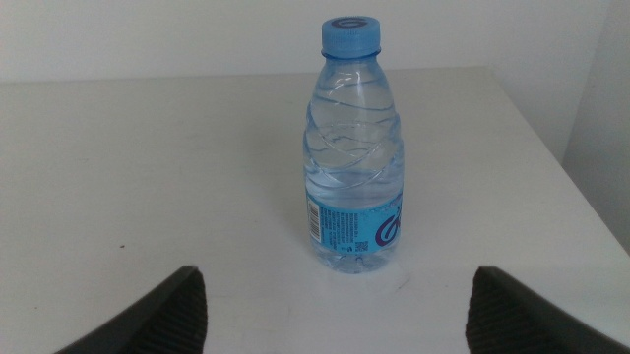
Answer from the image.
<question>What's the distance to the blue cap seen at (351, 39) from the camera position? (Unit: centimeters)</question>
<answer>22.6</answer>
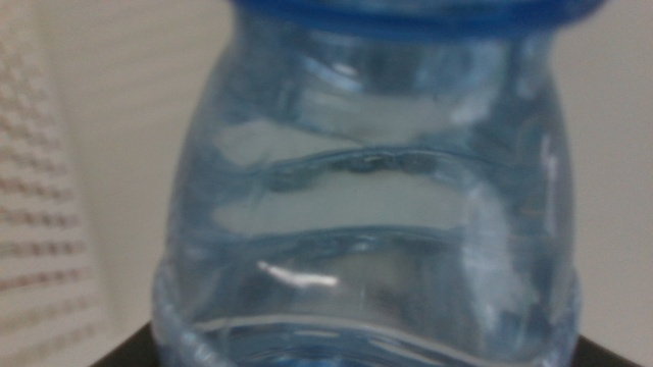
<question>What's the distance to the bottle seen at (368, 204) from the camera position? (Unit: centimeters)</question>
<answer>25.4</answer>
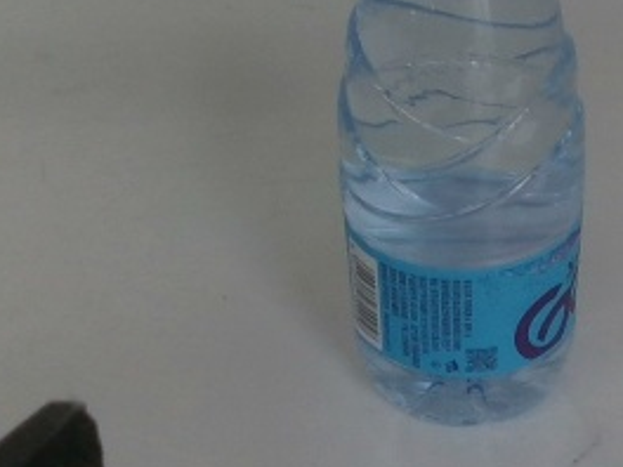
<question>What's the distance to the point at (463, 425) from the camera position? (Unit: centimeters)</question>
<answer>30.5</answer>
